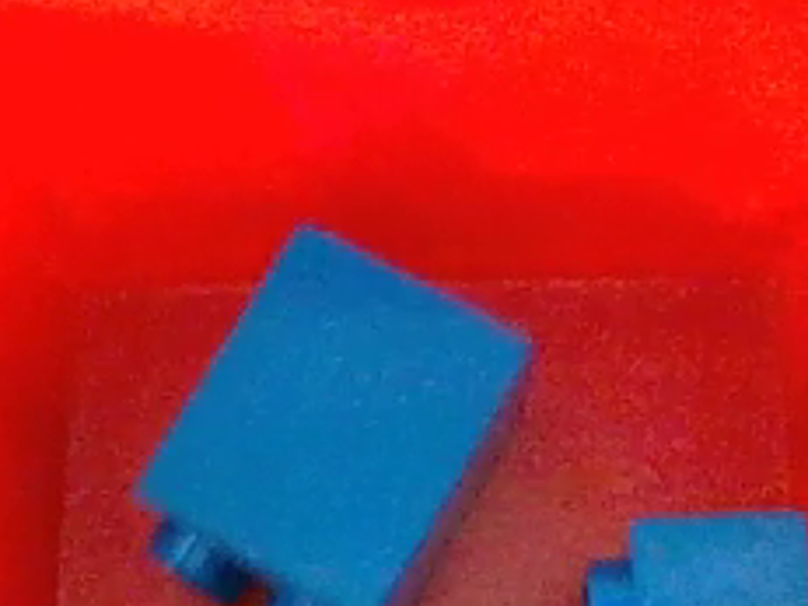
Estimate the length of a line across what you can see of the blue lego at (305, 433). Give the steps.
Physical size ≈ 3.3 cm
Edge pixels: (205, 377), (452, 515)
Size in pixels = sqrt((452 - 205)^2 + (515 - 377)^2) = 283 px
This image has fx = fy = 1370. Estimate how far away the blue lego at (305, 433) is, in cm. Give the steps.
Distance = focal length * physical size / size in pixels = 1370 * 3.3 / 283 = 16.0 cm
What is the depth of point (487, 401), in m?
0.15
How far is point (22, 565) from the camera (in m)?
0.17
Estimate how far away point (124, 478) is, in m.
0.19
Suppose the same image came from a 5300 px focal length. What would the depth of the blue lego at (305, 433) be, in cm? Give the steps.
Distance = focal length * physical size / size in pixels = 5300 * 3.3 / 283 = 61.8 cm
